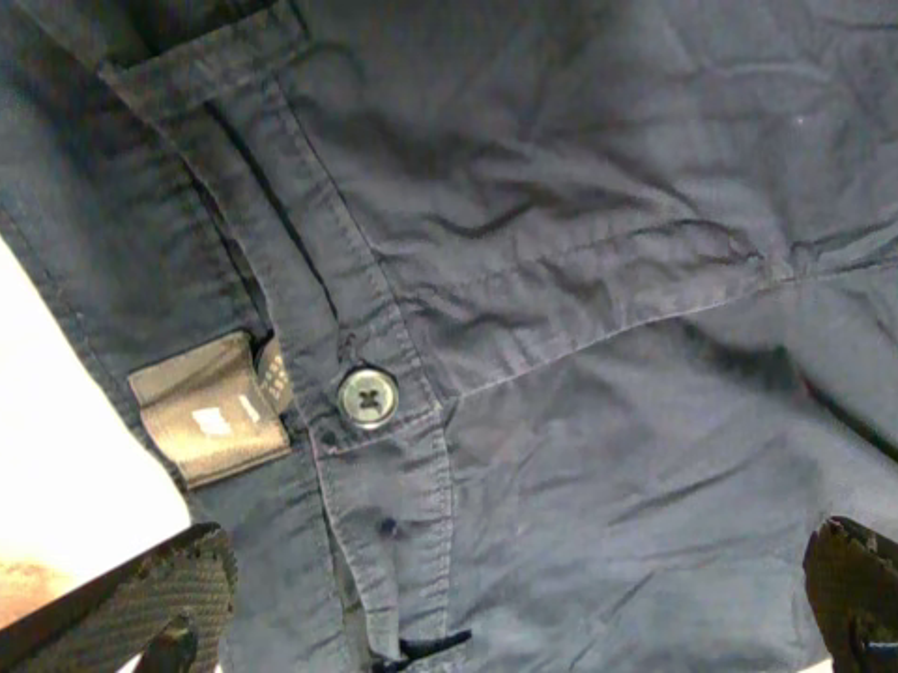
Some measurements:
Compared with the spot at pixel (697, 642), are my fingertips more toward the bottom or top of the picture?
top
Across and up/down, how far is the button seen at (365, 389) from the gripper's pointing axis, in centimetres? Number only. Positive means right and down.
-4.7, 2.5
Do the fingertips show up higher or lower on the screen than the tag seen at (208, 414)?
lower
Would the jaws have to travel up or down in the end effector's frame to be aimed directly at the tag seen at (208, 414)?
down
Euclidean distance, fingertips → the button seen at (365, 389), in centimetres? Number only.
10.5
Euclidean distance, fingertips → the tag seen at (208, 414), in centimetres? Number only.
11.5
